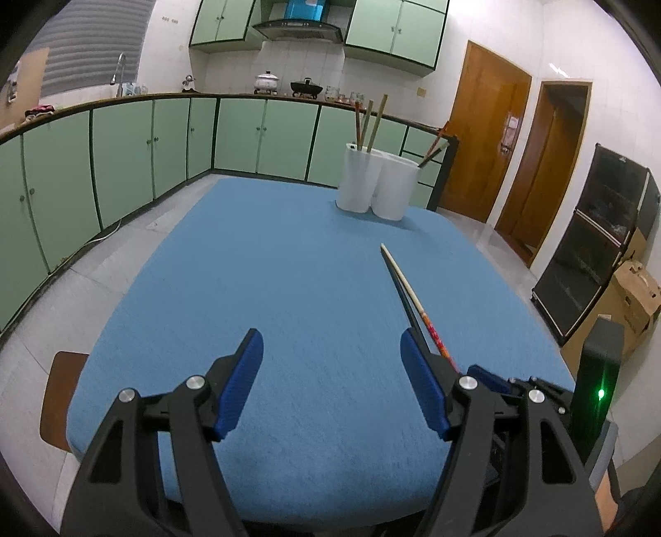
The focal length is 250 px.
For this image, is pixel (317,151) less than 1000 mm away from the camera? Return JSON. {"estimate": false}
For this image, is pixel (280,432) less than 300 mm away from the camera? Return JSON. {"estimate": true}
For this image, is pixel (357,130) less than 700 mm away from the camera? Return JSON. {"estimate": true}
For this image, is pixel (152,377) less than 360 mm away from the camera? Return JSON. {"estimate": true}
